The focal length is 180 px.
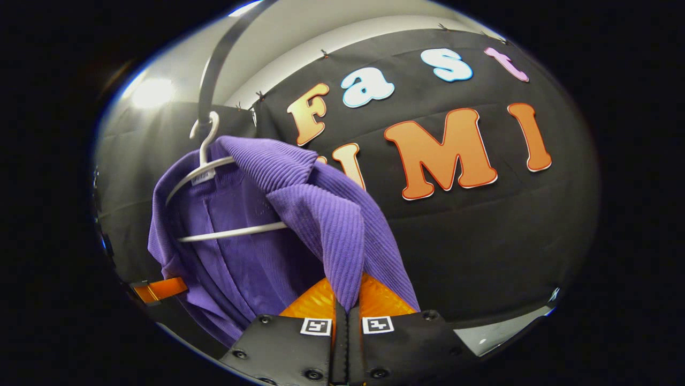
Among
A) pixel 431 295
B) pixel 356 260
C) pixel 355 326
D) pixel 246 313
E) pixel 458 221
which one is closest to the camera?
pixel 355 326

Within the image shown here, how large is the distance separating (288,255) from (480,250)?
2.294 ft

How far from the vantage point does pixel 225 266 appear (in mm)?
195

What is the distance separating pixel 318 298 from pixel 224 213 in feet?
0.61

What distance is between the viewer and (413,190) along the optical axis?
0.59m

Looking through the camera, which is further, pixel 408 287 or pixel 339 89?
pixel 339 89

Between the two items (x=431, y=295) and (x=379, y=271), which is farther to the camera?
(x=431, y=295)

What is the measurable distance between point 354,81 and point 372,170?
52.8 cm

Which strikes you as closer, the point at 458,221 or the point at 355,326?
the point at 355,326

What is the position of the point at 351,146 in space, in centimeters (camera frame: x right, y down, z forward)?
(2.9, -23.5, 67.5)

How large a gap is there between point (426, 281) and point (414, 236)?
0.936 feet

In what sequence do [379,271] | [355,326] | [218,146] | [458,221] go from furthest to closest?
[458,221]
[218,146]
[379,271]
[355,326]

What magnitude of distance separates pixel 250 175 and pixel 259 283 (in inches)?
7.51

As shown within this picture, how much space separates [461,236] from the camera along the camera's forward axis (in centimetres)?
53.0

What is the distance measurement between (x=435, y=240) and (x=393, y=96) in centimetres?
68.5

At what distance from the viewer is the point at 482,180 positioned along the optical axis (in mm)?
453

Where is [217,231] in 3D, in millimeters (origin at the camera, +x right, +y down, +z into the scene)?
(-181, 55, 191)

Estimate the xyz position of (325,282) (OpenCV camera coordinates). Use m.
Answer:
(-0.014, 0.070, 0.109)

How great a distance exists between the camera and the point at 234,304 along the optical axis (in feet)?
0.64

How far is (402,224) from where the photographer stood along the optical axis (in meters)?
0.64

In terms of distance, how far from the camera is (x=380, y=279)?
0.13 m

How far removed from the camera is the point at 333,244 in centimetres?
10.8

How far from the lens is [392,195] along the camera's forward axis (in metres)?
0.64
